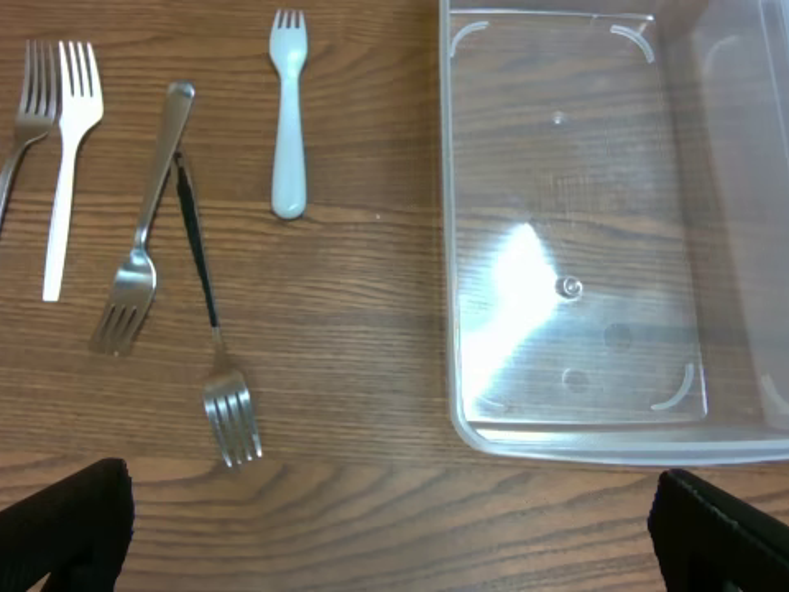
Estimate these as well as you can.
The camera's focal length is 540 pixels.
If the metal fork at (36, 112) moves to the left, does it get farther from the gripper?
Yes.
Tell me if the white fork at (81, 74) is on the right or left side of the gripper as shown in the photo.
Left.
